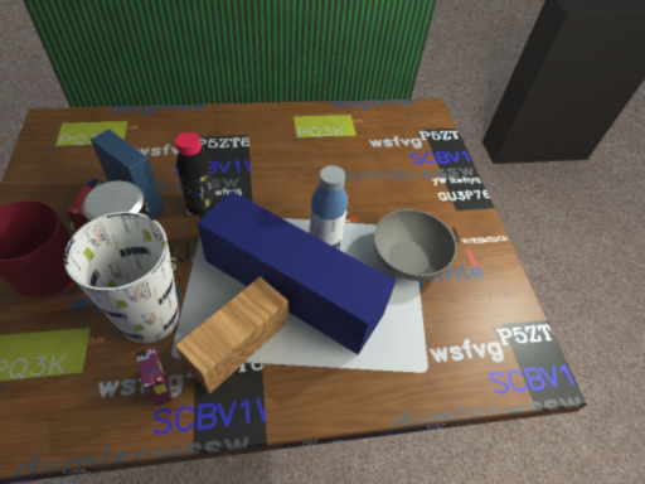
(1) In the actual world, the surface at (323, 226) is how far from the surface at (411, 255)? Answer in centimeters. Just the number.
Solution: 14.7
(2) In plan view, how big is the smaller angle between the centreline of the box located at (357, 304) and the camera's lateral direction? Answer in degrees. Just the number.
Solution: 33
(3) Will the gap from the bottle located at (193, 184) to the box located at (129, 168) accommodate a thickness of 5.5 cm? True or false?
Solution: False.
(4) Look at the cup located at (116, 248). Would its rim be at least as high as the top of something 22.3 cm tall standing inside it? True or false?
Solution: False.
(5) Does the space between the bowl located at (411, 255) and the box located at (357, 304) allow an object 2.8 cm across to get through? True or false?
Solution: True.
